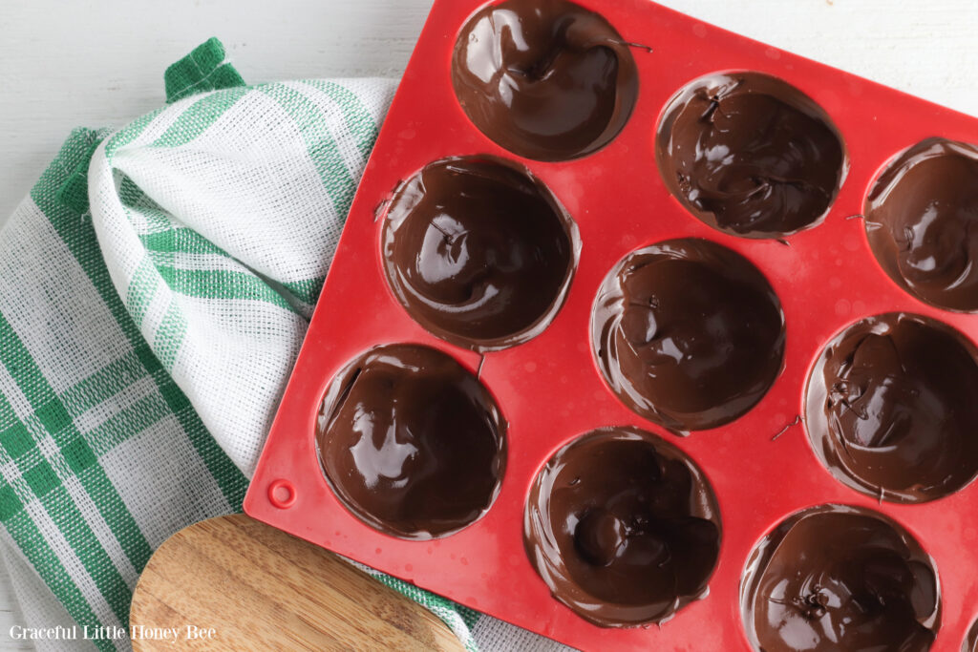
- I'm curious how wide the dark brown chocolate at column 623, row 528 is.
- 5.1 cm
